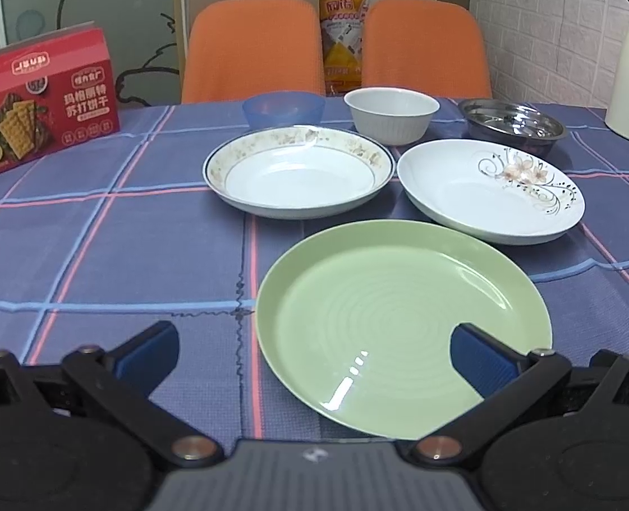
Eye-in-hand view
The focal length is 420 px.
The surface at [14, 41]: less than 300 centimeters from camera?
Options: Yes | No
Yes
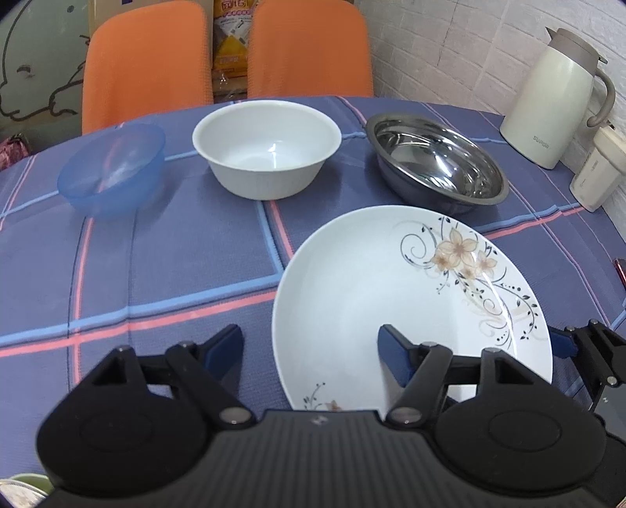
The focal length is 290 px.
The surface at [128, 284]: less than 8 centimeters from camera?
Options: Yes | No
No
